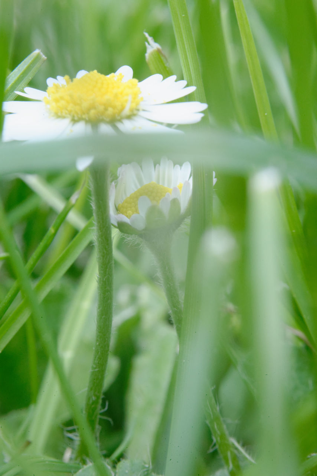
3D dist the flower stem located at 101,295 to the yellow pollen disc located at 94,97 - 1.9 cm.
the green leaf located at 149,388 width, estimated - 0.5 cm.
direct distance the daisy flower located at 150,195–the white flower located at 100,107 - 1.1 cm.
